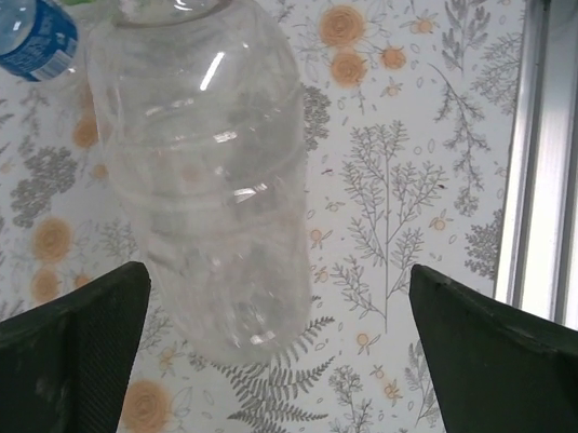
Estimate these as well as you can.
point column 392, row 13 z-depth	37.0 cm
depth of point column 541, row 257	32.0 cm
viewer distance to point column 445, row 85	35.2 cm
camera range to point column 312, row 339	33.3 cm
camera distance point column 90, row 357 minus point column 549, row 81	-23.7 cm
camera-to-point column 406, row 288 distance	33.0 cm
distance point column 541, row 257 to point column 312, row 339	18.3 cm
